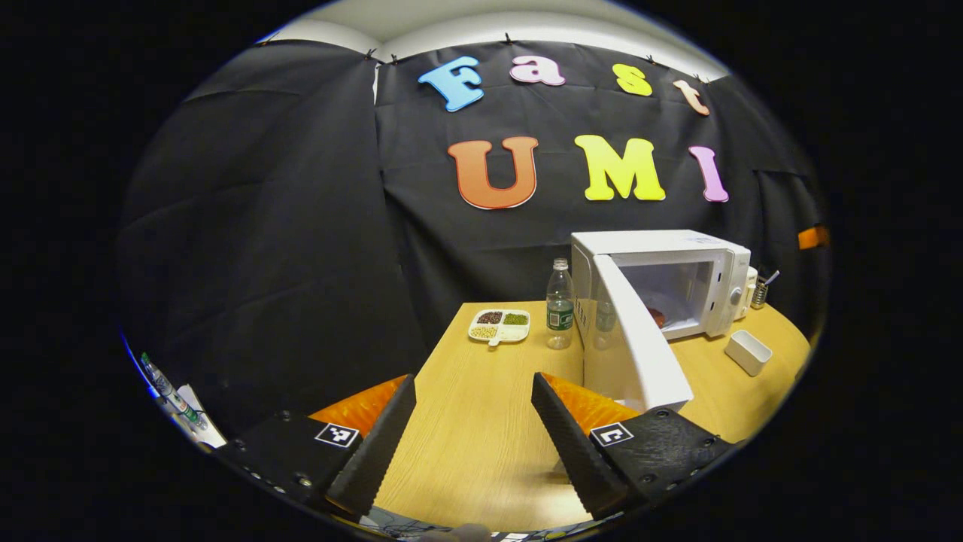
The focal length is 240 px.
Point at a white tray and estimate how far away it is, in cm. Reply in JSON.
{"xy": [509, 333], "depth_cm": 54.8}
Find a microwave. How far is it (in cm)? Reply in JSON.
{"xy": [673, 272], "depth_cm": 46.6}
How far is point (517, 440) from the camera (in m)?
0.265
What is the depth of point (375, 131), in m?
0.649
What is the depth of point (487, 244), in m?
0.773
